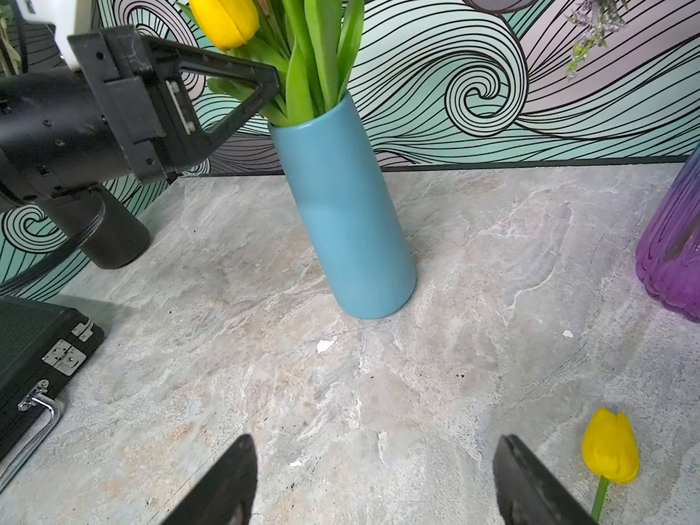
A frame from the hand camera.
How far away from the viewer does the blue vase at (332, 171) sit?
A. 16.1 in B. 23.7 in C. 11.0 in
C
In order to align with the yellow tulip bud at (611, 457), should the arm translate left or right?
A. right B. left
A
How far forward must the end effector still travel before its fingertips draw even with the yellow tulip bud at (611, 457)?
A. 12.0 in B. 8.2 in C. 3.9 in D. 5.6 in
C
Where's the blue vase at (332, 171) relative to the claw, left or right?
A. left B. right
A
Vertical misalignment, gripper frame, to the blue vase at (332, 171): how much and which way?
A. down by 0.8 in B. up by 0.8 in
B
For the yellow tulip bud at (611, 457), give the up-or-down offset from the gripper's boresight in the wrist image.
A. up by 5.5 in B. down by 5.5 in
B
